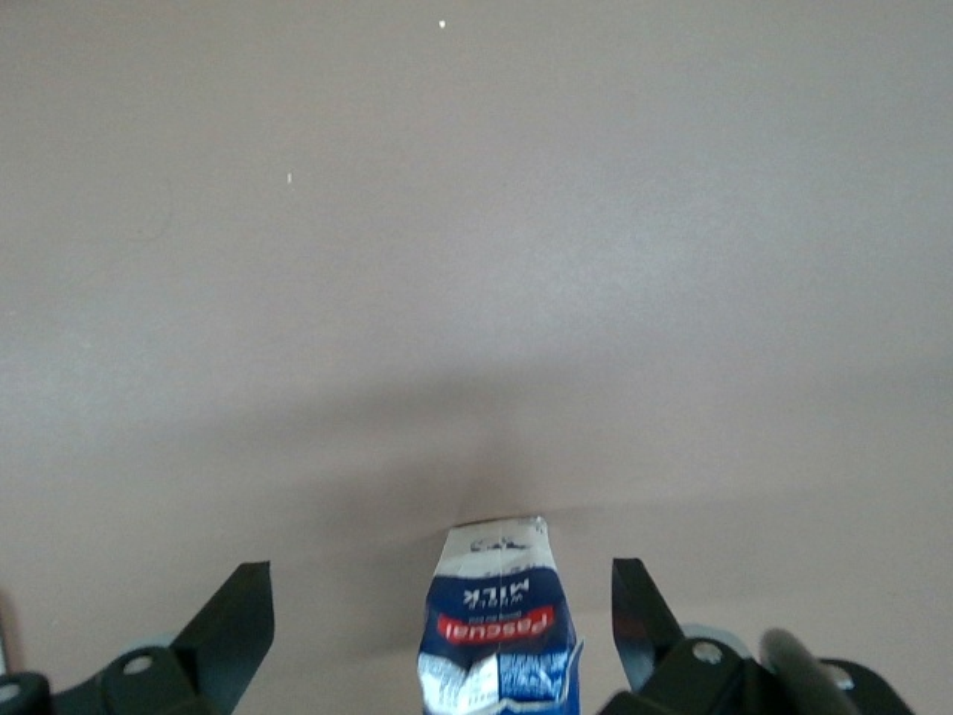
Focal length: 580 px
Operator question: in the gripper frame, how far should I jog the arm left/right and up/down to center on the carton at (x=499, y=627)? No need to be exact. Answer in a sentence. In the tool frame, pointing the fingers straight at the carton at (x=499, y=627) calls for a shift of 2cm to the right and 8cm down.
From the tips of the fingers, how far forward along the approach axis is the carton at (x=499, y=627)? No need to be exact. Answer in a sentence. Projected onto the approach axis, the distance from the fingertips to the carton at (x=499, y=627) comes to 9cm.
